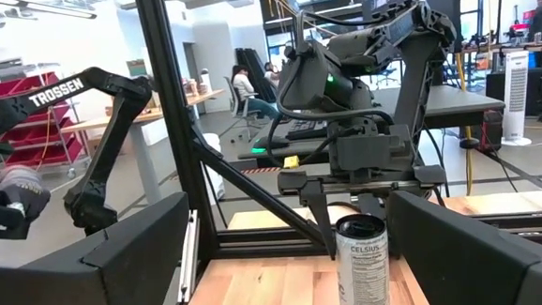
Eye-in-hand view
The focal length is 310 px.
Fingertips to the can at 361,234, what's the distance? A rough figure will do.
Roughly 0.25 m

